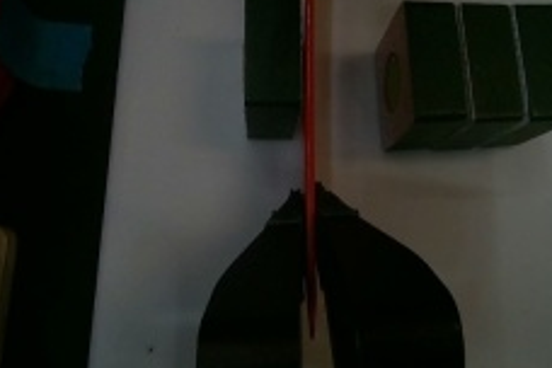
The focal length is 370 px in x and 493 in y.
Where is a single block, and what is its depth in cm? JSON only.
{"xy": [277, 56], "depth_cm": 12.6}
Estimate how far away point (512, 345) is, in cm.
15.6
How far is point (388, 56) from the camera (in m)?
0.152
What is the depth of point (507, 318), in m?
0.157
